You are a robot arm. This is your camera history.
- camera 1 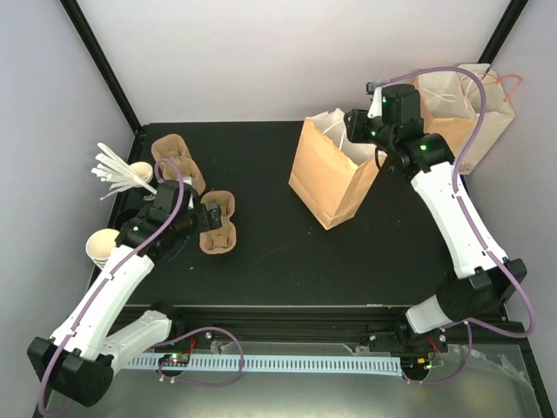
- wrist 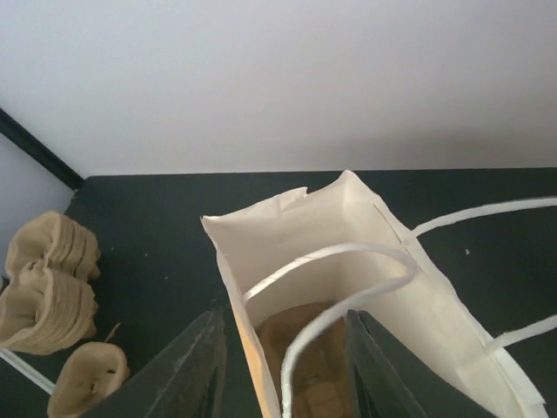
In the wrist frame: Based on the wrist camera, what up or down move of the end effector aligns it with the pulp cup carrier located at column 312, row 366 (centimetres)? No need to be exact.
28 down

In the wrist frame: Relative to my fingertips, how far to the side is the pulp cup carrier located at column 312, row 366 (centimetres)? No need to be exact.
4 to the right

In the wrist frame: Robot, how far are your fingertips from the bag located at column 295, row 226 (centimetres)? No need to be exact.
15

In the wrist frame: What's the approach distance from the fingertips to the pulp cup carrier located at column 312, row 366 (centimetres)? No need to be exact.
22

